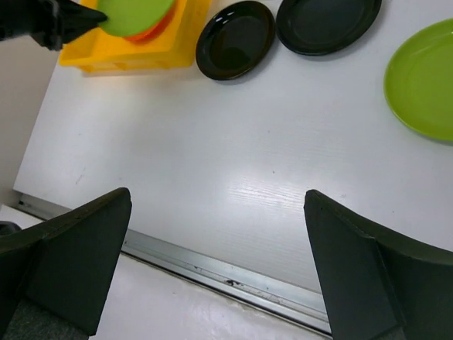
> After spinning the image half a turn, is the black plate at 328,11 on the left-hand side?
yes
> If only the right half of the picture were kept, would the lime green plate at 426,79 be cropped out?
no
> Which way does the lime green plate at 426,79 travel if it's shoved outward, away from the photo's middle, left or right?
right
